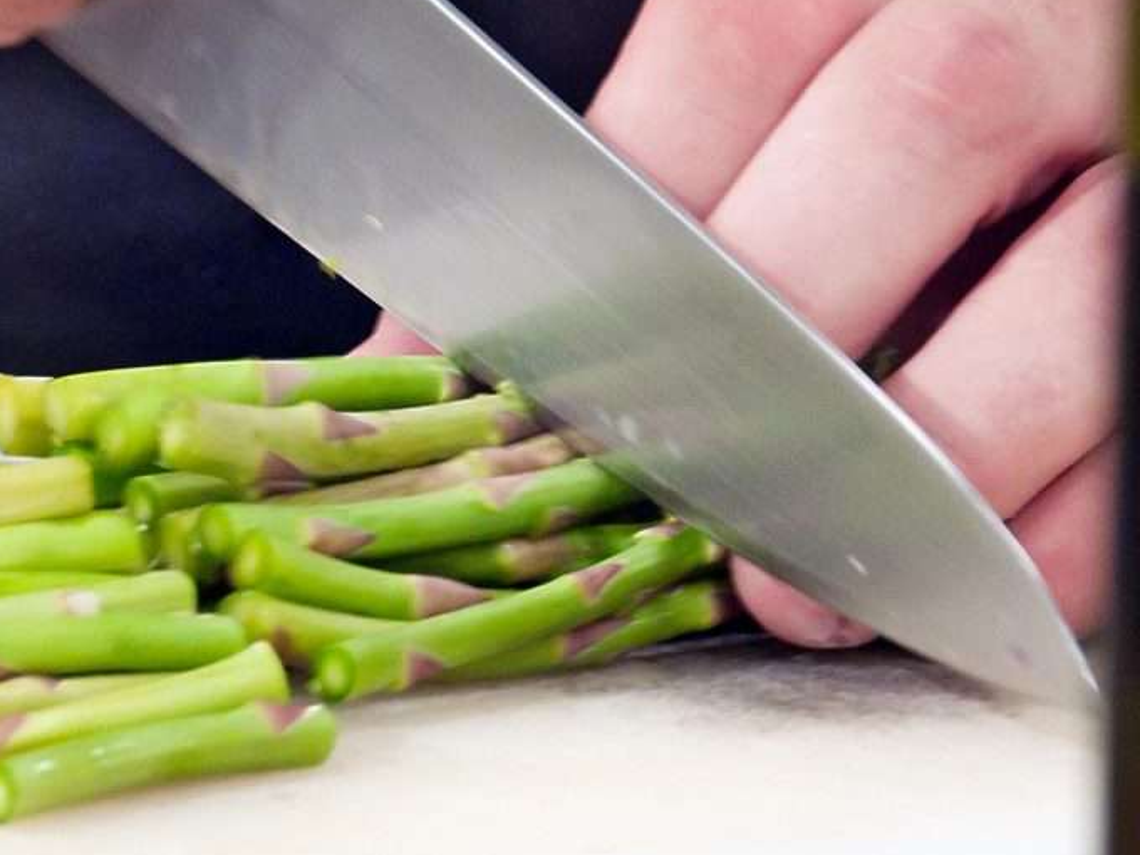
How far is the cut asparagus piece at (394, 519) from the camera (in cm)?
85.2
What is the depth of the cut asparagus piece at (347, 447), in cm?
85.7
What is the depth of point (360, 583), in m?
0.838
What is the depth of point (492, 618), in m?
0.836
